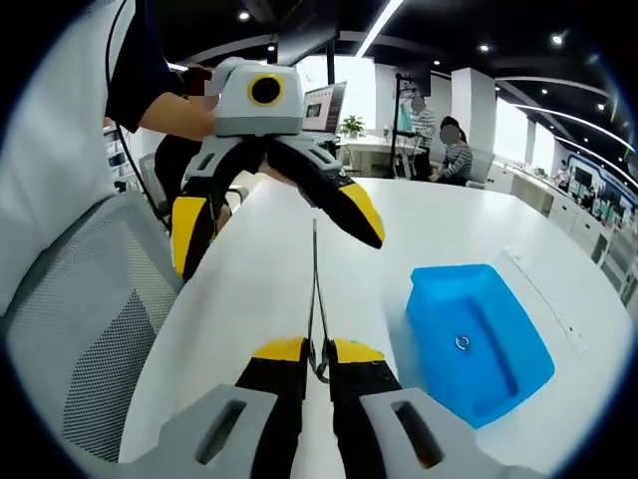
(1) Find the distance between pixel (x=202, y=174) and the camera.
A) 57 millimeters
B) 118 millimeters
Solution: B)
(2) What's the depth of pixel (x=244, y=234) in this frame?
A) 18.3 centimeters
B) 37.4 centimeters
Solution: B)
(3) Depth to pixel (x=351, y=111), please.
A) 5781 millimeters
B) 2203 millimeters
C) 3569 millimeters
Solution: C)
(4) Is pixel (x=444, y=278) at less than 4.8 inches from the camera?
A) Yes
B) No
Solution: B)
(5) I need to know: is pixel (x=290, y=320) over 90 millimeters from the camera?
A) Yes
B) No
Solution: A)
